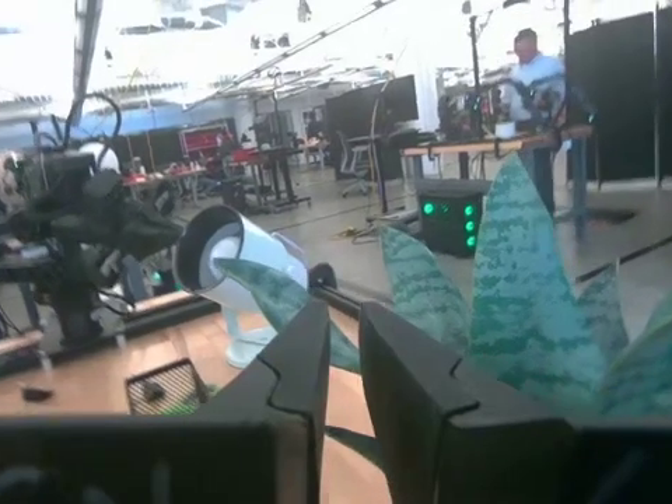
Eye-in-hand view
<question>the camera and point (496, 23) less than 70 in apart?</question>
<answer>No</answer>
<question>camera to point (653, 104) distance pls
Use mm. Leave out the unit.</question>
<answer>4151</answer>
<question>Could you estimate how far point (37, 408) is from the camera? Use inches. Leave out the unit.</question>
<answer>21.0</answer>
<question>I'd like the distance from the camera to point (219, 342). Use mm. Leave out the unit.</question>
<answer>660</answer>
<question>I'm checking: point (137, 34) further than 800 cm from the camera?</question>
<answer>No</answer>
